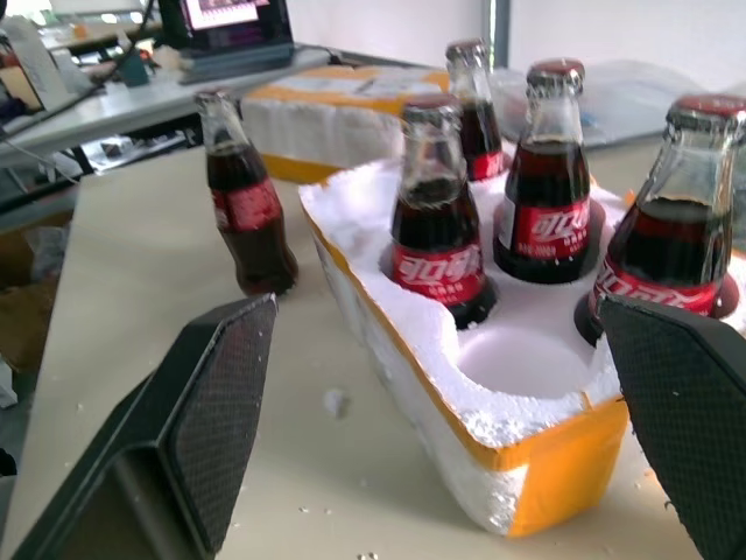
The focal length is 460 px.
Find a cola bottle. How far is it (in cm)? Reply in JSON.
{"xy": [436, 256], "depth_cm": 23.6}
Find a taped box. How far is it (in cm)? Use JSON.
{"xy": [514, 405], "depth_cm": 17.5}
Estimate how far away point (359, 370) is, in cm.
32.4
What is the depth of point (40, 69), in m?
1.206
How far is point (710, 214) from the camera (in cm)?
18.7
